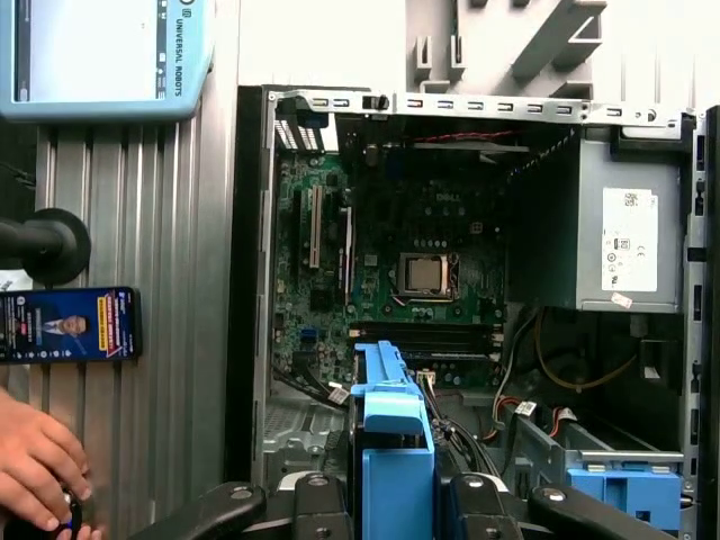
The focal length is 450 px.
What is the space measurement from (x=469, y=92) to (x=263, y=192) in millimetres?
287

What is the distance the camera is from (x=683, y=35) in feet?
1.637

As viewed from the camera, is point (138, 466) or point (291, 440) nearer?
point (291, 440)

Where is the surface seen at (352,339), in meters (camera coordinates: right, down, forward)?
(-0.008, 0.067, 0.467)

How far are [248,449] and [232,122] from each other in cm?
34.7

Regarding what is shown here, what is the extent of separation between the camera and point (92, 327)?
1.546ft

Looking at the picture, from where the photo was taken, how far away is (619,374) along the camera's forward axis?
0.425 meters

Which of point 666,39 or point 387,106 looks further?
point 666,39

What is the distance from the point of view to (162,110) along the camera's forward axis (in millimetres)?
452

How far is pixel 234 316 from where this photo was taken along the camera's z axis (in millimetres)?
315

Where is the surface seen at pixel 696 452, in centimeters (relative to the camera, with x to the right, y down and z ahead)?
(24.9, 13.1, 32.5)

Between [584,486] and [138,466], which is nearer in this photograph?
[584,486]

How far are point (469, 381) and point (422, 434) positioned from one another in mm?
353

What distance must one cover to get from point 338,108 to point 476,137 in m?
0.106

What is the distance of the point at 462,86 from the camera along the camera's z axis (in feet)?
1.591

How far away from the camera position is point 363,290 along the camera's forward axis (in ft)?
1.549

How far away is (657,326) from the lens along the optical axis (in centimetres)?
34.8
